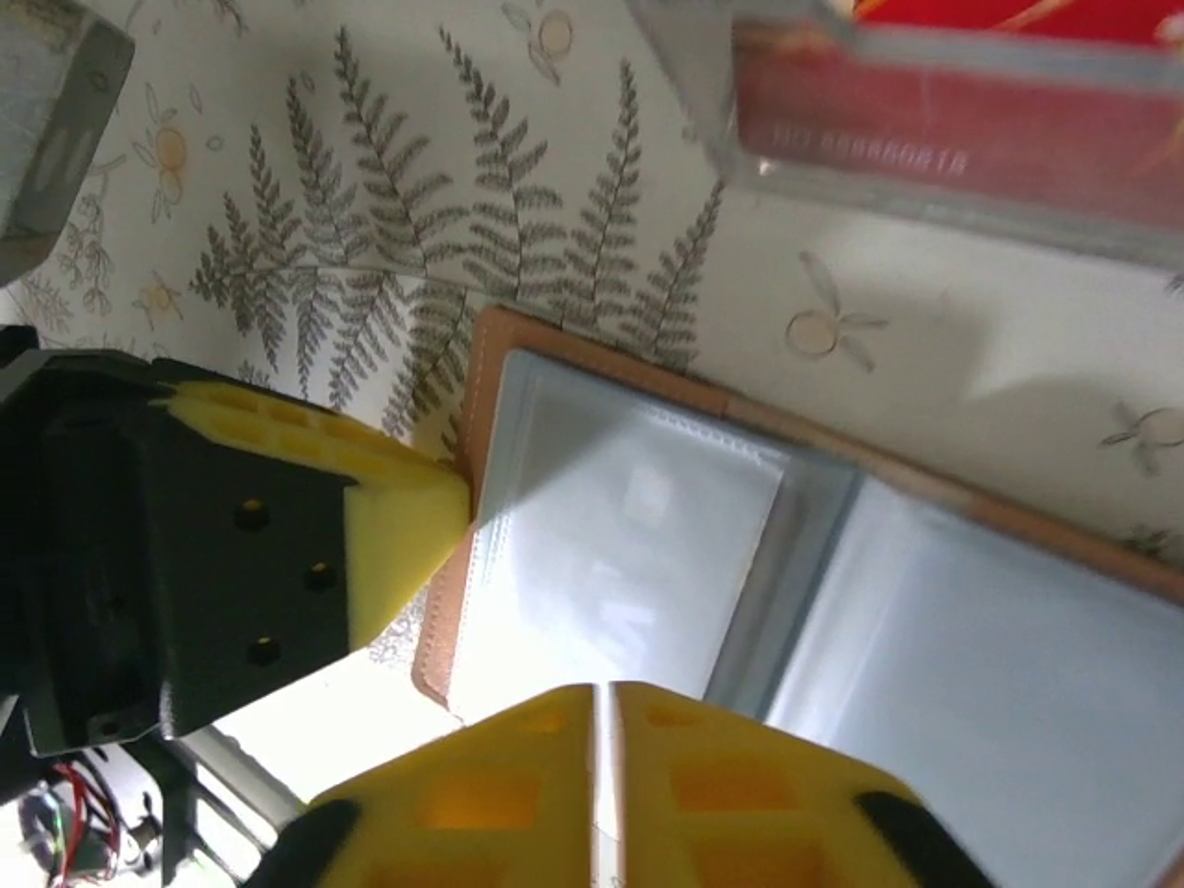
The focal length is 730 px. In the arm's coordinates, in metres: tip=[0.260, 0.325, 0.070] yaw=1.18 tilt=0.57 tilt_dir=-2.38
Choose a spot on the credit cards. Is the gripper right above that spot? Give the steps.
Credit cards: at (925, 111)
Spot straight below the gripper: (727, 592)
Error right in the picture ≈ 0.029 m
Error up in the picture ≈ 0.078 m
Picture right, in the arm's axes = (cos(yaw), sin(yaw)) = (cos(1.18), sin(1.18)) = (0.381, 0.925)
Picture up, in the arm's axes = (-sin(yaw), cos(yaw)) = (-0.925, 0.381)
Move = error right × picture right + error up × picture up = 0.029 × (0.381, 0.925) + 0.078 × (-0.925, 0.381) = (-0.061, 0.057) m
New position = tip + move = (0.260, 0.325) + (-0.061, 0.057) = (0.199, 0.382) m
Distance to move = √((-0.061)² + 0.057²) = 0.083 m
Lined up (within 0.02 m)? 0.083 ≥ 0.02, so no
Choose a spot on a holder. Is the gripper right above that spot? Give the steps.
Holder: at (962, 648)
Spot straight below the gripper: (727, 592)
Error right in the picture ≈ 0.039 m
Error up in the picture ≈ -0.002 m
Picture right, in the arm's axes = (cos(yaw), sin(yaw)) = (cos(1.18), sin(1.18)) = (0.381, 0.925)
Picture up, in the arm's axes = (-sin(yaw), cos(yaw)) = (-0.925, 0.381)
Move = error right × picture right + error up × picture up = 0.039 × (0.381, 0.925) + (-0.002) × (-0.925, 0.381) = (0.017, 0.035) m
New position = tip + move = (0.260, 0.325) + (0.017, 0.035) = (0.277, 0.360) m
Distance to move = √(0.017² + 0.035²) = 0.039 m
Lined up (within 0.02 m)? 0.039 ≥ 0.02, so no
